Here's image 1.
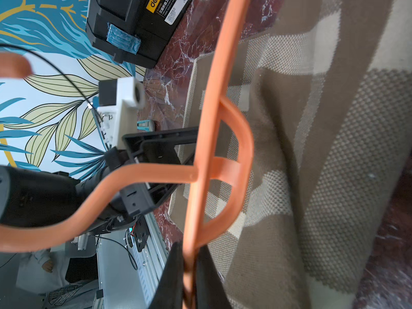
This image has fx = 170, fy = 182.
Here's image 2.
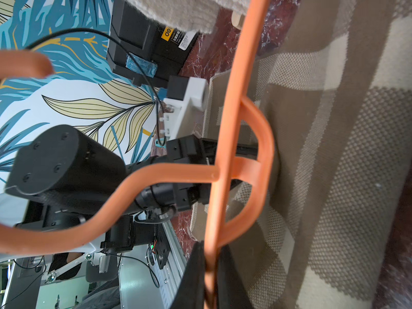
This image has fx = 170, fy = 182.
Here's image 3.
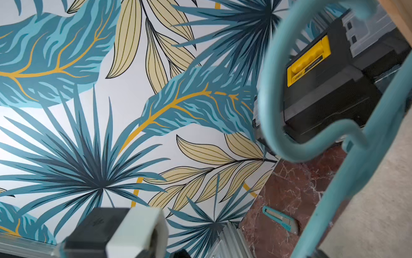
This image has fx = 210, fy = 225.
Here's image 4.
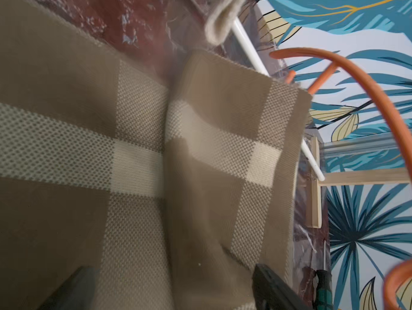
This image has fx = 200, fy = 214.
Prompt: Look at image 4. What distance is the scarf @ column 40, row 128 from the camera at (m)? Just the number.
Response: 0.091

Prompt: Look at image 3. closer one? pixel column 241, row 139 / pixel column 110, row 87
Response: pixel column 110, row 87

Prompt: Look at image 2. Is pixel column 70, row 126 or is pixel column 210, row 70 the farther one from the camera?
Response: pixel column 210, row 70

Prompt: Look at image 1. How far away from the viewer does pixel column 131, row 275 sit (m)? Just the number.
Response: 0.488

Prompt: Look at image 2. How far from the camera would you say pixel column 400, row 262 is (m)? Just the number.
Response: 0.117

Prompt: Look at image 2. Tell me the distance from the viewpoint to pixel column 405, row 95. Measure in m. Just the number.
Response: 0.087

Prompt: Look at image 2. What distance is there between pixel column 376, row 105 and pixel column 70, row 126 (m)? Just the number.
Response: 0.216

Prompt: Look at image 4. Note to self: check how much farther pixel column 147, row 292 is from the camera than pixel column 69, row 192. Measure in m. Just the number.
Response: 0.029

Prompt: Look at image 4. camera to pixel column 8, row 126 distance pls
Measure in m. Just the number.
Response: 0.081

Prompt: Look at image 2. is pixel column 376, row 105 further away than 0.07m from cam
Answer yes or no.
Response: Yes

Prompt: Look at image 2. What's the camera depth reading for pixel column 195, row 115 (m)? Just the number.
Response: 0.217

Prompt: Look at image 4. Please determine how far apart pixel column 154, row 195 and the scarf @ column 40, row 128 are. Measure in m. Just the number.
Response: 0.081

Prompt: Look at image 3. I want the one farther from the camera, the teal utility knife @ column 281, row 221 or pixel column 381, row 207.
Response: teal utility knife @ column 281, row 221

